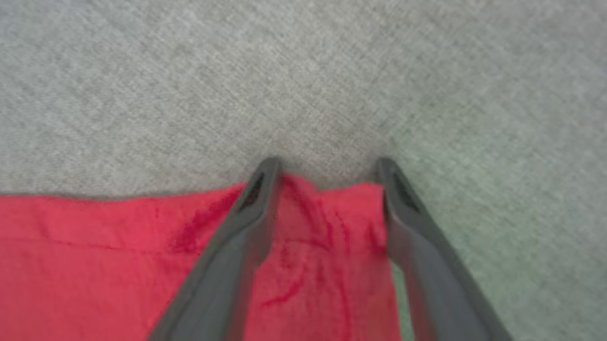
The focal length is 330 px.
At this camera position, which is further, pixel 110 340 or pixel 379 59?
pixel 110 340

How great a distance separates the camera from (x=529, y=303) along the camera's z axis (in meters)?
0.104

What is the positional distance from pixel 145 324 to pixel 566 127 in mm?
148

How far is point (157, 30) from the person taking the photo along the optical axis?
0.288 ft

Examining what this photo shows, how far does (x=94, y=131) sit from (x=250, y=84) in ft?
0.159

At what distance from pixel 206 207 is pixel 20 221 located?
0.062 meters

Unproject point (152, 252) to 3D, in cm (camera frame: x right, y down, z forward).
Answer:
(-4.9, 2.6, 10.8)

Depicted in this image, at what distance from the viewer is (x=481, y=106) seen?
8.9 centimetres

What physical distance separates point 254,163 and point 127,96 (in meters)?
0.041

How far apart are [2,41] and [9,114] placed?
21 mm

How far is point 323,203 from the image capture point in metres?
0.098

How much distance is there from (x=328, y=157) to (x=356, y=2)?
0.044m

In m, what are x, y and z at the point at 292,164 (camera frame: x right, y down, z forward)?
(-0.003, -0.002, 0.095)

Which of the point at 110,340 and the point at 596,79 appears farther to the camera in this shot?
the point at 110,340

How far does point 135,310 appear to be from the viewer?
11.3 cm

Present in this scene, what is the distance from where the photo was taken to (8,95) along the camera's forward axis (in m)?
0.095

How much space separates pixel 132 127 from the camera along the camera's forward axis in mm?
95

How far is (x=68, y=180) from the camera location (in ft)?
0.332

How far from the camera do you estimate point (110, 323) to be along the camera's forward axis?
114 mm

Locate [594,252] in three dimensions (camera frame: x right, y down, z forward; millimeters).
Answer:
(95, 27, 99)
